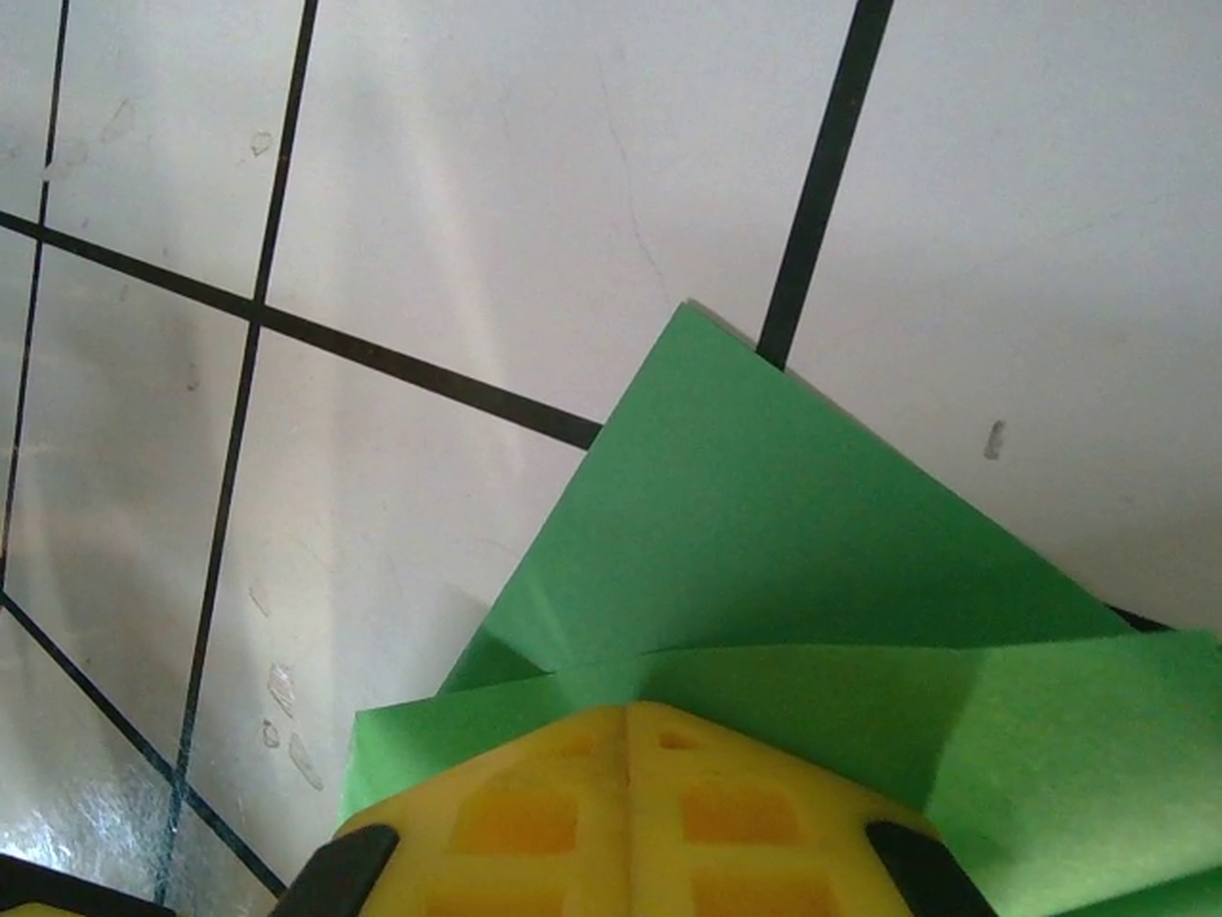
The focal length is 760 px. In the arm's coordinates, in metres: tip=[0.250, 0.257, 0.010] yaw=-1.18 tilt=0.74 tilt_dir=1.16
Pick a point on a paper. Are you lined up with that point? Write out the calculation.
Paper: pixel (802, 516)
Going straight down, the gripper lands at: (639, 738)
Gap right in the image ≈ 0.024 m
Gap up in the image ≈ 0.028 m
Image right, in the arm's axes = (cos(yaw), sin(yaw)) = (cos(-1.18), sin(-1.18)) = (0.381, -0.925)
Image up, in the arm's axes = (-sin(yaw), cos(yaw)) = (0.925, 0.381)
Move = gap right × image right + gap up × image up = 0.024 × (0.381, -0.925) + 0.028 × (0.925, 0.381) = (0.035, -0.012) m
New position = tip + move = (0.250, 0.257) + (0.035, -0.012) = (0.285, 0.245) m
Length of the move = √(0.035² + (-0.012)²) = 0.037 m
Lined up (within 0.02 m)? 0.037 ≥ 0.02, so no
